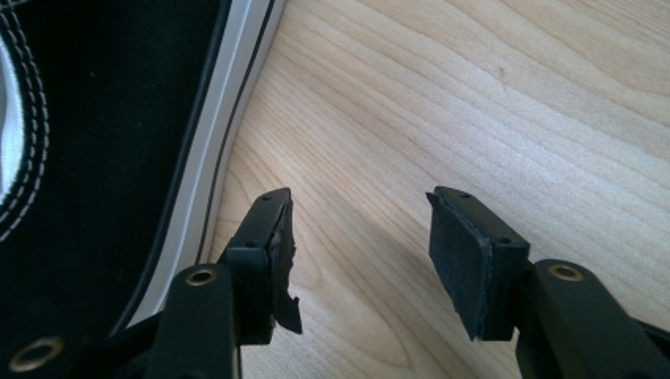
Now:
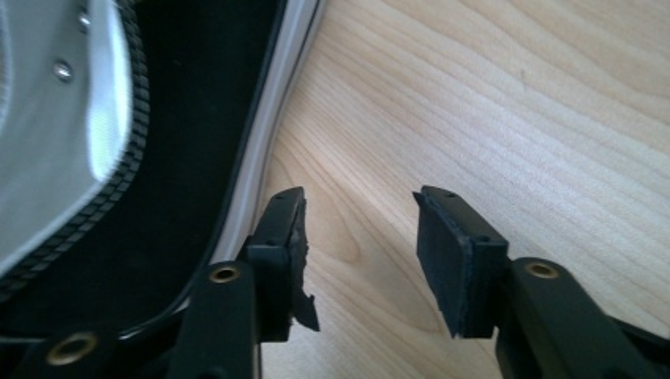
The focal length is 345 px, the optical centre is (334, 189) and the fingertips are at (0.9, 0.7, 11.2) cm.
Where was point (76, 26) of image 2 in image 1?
out of view
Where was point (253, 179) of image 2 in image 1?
[196, 200]
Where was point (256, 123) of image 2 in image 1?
[198, 139]
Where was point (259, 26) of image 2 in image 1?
[197, 27]
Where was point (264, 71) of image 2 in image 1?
[205, 78]
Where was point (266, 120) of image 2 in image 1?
[210, 135]
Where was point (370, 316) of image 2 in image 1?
[334, 348]
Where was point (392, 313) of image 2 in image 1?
[356, 345]
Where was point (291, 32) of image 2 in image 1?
[239, 32]
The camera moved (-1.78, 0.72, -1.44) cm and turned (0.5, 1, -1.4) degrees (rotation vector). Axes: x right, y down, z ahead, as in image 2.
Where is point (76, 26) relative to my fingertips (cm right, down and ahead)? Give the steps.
Match in image 1: out of view, so can't triangulate
Estimated depth ≈ 11.7 cm
Right of the camera = (x - centre x) * depth / focal length = (76 - 334) * 11.7 / 345 = -8.7 cm
Down from the camera = (y - centre y) * depth / focal length = (26 - 189) * 11.7 / 345 = -5.5 cm
Offset = (right, down, depth) - fingertips = (-8.7, -5.5, 11.7) - (0.9, 0.7, 11.2) = (-9.6, -6.2, 0.5) cm
Is that point where the fingertips would close? no
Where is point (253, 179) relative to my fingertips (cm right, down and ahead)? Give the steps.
Match in image 1: (196, 200)
Lens distortion: small
Corrected for the turn = (196, 200) rotated by (-0.5, -1, 1.4) degrees = (189, 200)
Shift in x = 189 - 253 = -64 px
Pixels from centre = 189 - 334 = -145 px
Depth = (focal length * move right - pixels from centre * move ahead) / shift = (345 * (-1.78) - (-145) * (-1.44)) / (-64) = (-614.1 - 208.8) / (-64) = -822.9 / (-64) = 12.9 cm
Right of the camera = (x - centre x) * depth / focal length = (253 - 334) * 12.9 / 345 = -3.0 cm
Down from the camera = (y - centre y) * depth / focal length = (179 - 189) * 12.9 / 345 = -0.4 cm
Offset = (right, down, depth) - fingertips = (-3.0, -0.4, 12.9) - (0.9, 0.7, 11.2) = (-3.9, -1.1, 1.7) cm
Is that point where the fingertips would close? no
